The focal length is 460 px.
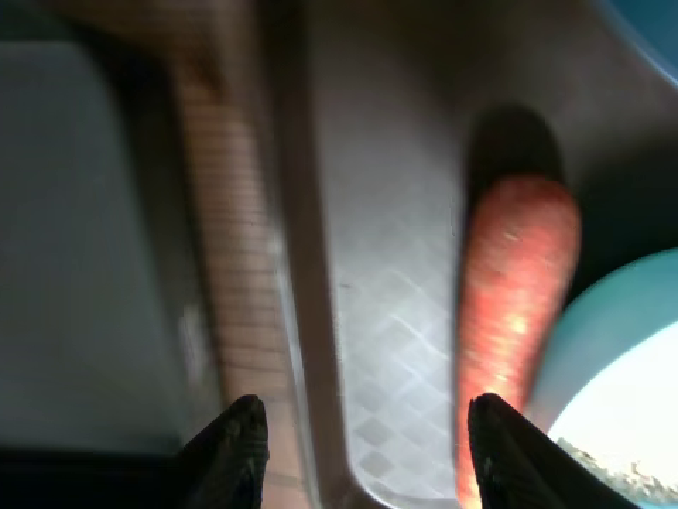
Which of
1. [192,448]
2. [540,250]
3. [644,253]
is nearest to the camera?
[192,448]

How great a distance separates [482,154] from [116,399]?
163mm

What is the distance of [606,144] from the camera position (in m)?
0.12

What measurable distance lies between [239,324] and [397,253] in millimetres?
61

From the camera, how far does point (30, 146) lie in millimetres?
145

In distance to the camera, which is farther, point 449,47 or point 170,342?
point 170,342

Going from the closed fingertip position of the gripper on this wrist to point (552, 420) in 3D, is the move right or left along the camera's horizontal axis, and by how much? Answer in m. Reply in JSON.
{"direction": "right", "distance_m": 0.052}

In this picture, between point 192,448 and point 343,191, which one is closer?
point 192,448

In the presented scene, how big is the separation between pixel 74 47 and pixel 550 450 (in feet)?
0.50

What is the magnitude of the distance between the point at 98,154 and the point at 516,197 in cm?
12.3

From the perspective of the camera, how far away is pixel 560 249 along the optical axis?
4.42 inches

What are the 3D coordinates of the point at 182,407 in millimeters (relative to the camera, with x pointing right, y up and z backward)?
(-61, -60, -182)

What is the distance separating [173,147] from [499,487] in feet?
0.40

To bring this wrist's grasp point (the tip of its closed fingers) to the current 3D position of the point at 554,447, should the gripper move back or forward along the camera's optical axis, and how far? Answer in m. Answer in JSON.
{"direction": "back", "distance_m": 0.028}

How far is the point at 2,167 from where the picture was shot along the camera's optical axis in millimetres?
149

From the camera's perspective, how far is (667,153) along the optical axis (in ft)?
0.41

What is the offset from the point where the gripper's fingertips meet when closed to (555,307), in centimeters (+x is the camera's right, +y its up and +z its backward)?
(5.3, 2.0, -2.5)

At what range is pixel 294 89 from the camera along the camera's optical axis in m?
0.13

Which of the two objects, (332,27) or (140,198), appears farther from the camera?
(140,198)

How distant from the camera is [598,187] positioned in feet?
0.43

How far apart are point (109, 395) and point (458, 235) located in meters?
0.15

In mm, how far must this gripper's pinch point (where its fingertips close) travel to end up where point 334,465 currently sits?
106

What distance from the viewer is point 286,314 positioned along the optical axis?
0.16 m

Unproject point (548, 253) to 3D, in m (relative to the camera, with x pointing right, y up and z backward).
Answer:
(0.053, 0.000, -0.112)

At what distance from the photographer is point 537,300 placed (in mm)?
117

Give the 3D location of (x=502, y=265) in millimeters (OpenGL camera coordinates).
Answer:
(42, -3, -116)

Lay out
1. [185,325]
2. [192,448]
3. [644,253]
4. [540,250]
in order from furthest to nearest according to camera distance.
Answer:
[185,325] > [644,253] > [540,250] > [192,448]
